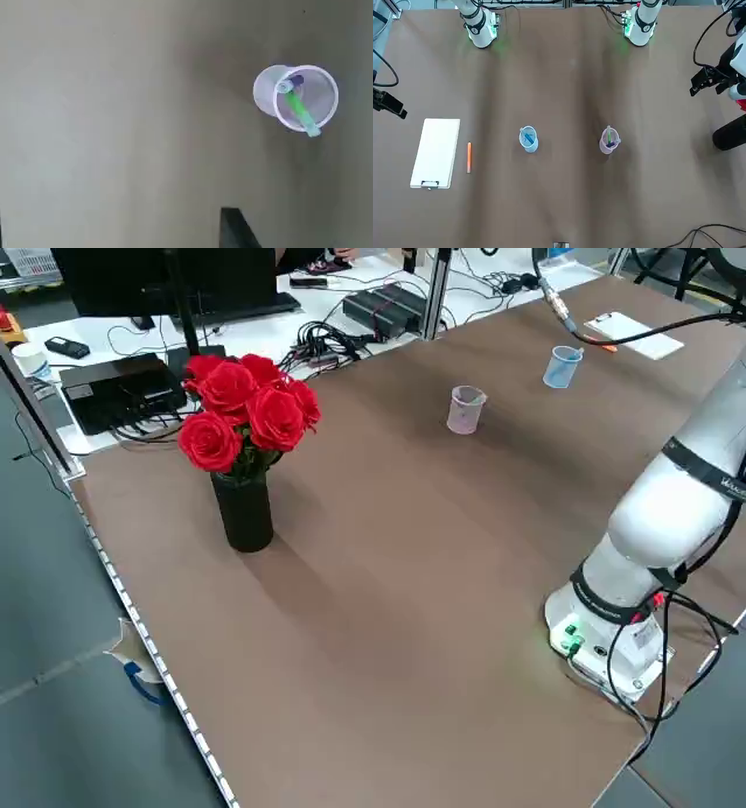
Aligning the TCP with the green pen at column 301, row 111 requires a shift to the right.
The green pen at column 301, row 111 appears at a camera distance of five hundred ten millimetres.
